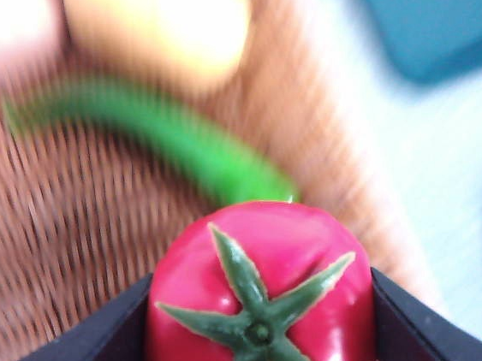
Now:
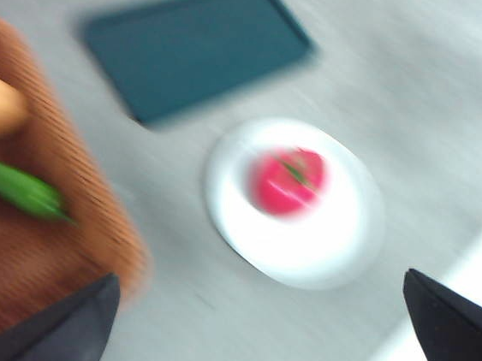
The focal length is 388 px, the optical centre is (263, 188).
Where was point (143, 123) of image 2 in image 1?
[403, 84]
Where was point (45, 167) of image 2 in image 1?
[272, 145]
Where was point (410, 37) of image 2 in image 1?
out of view
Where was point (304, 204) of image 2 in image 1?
out of view
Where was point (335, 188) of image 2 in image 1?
out of view
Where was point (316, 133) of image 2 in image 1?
out of view
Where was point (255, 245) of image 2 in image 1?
out of view
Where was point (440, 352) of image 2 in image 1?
on the gripper
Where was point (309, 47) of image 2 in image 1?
out of view
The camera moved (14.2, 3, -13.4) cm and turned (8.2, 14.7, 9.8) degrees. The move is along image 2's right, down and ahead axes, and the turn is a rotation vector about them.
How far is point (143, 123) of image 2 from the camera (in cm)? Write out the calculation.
Same point in image 1: (403, 84)
Lens distortion: small
With the camera's turn undone = (403, 84) rotated by (-8.2, -14.7, -9.8) degrees = (282, 133)
Shift in x = 282 − 143 = 139 px
Pixels from centre = 282 − 263 = 19 px
Depth = (focal length × move right − pixels from centre × move ahead) / shift = (388 × 14.2 − 19 × (-13.4)) / 139 = (5509.6 − (-254.6)) / 139 = 5764.2 / 139 = 41.5 cm
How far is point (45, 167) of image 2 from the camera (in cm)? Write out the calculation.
Same point in image 1: (272, 145)
Lens distortion: small
With the camera's turn undone = (272, 145) rotated by (-8.2, -14.7, -9.8) degrees = (168, 208)
Shift in x = 168 − 45 = 123 px
Pixels from centre = 168 − 263 = -95 px
Depth = (focal length × move right − pixels from centre × move ahead) / shift = (388 × 14.2 − (-95) × (-13.4)) / 123 = (5509.6 − 1273) / 123 = 4236.6 / 123 = 34.4 cm
